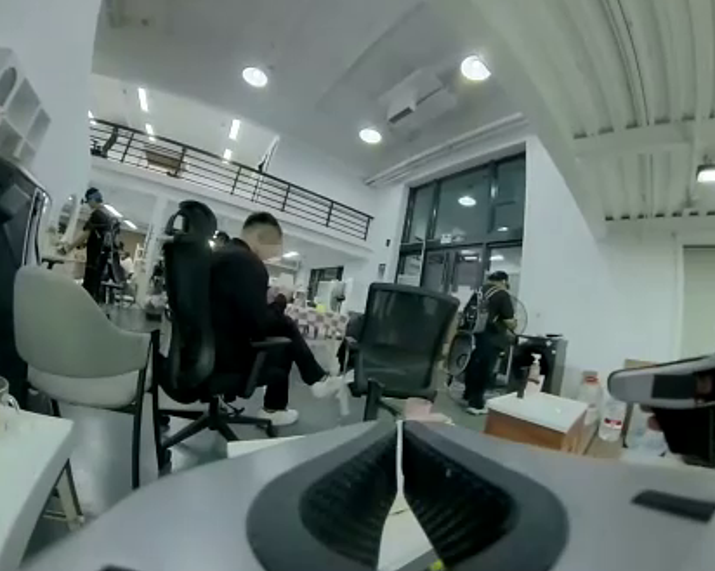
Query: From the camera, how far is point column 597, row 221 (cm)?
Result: Close to 245.6 centimeters.
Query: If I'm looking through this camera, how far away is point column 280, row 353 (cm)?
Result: About 142.1 centimeters.
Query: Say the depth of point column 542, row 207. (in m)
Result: About 3.550 meters.
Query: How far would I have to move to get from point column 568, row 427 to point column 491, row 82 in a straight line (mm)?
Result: It's about 5559 millimeters.
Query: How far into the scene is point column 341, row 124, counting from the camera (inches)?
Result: Roughly 236.2 inches.
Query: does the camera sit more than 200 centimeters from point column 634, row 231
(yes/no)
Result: yes
